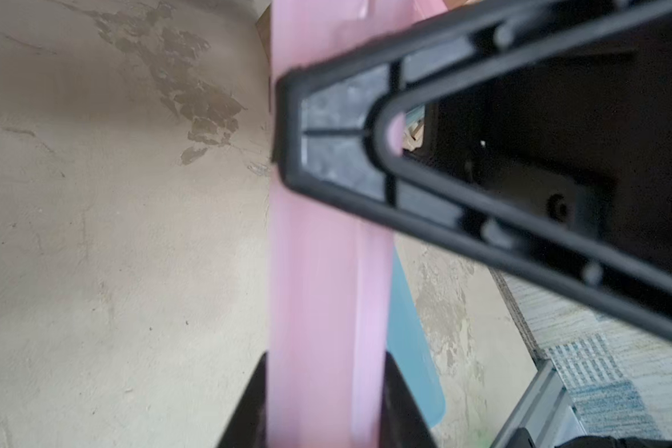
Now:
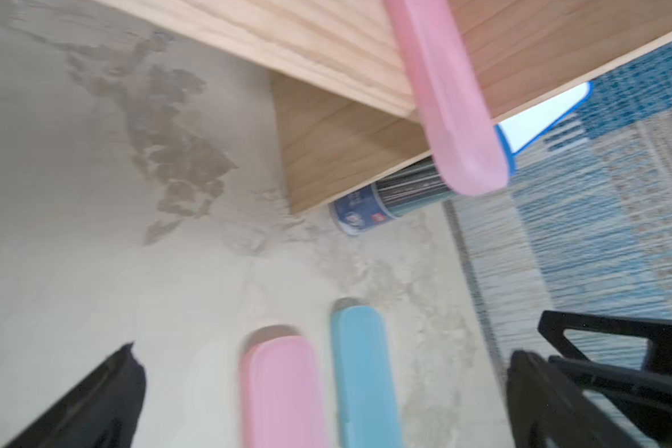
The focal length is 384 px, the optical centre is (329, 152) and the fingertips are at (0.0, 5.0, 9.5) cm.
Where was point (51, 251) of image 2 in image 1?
[113, 165]
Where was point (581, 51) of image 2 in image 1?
out of view
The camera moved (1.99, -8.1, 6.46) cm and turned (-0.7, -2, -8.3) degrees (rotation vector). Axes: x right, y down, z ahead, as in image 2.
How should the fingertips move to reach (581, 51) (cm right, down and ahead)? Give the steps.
Match in image 1: out of view, so can't triangulate
Estimated depth ≈ 25.1 cm
Right of the camera ≈ 16.6 cm
Down from the camera ≈ -6.2 cm
From the fingertips = (right, down, depth) - fingertips = (16.6, -6.2, 25.1) - (0.0, 5.0, 9.5) = (16.6, -11.2, 15.6) cm
Between the fingers? no
